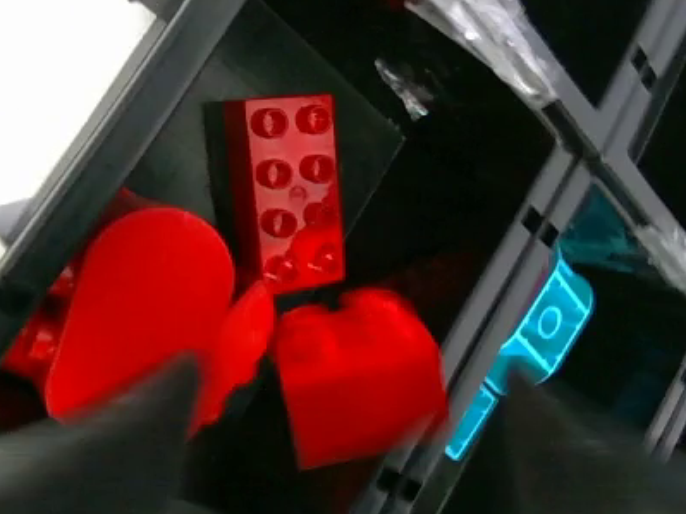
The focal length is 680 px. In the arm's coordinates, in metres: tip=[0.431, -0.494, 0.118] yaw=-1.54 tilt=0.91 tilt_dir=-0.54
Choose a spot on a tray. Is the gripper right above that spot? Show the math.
Tray: at (85, 195)
Going straight down, the gripper lands at: (284, 337)
Error right in the picture ≈ -0.049 m
Error up in the picture ≈ 0.037 m
Picture right, in the arm's axes = (cos(yaw), sin(yaw)) = (cos(-1.54), sin(-1.54)) = (0.031, -1.000)
Picture up, in the arm's axes = (-sin(yaw), cos(yaw)) = (1.000, 0.031)
Move = error right · picture right + error up · picture up = -0.049 · (0.031, -1.000) + 0.037 · (1.000, 0.031) = (0.035, 0.050) m
Goal = tip + move = (0.431, -0.494) + (0.035, 0.050) = (0.466, -0.444) m
Distance to move = √(0.035² + 0.050²) = 0.061 m
Lined up (within 0.02 m)? 0.061 ≥ 0.02, so no
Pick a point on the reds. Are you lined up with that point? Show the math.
Reds: at (291, 195)
Going straight down, the gripper lands at: (284, 337)
Error right in the picture ≈ 0.025 m
Error up in the picture ≈ 0.035 m
Picture right, in the arm's axes = (cos(yaw), sin(yaw)) = (cos(-1.54), sin(-1.54)) = (0.031, -1.000)
Picture up, in the arm's axes = (-sin(yaw), cos(yaw)) = (1.000, 0.031)
Move = error right · picture right + error up · picture up = 0.025 · (0.031, -1.000) + 0.035 · (1.000, 0.031) = (0.036, -0.024) m
Goal = tip + move = (0.431, -0.494) + (0.036, -0.024) = (0.467, -0.518) m
Distance to move = √(0.036² + (-0.024)²) = 0.043 m
Lined up (within 0.02 m)? 0.043 ≥ 0.02, so no
